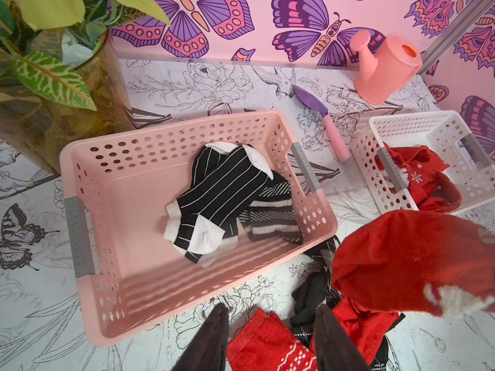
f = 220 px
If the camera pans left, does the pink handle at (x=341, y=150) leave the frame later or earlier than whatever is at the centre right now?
earlier
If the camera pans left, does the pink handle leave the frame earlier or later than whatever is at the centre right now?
earlier
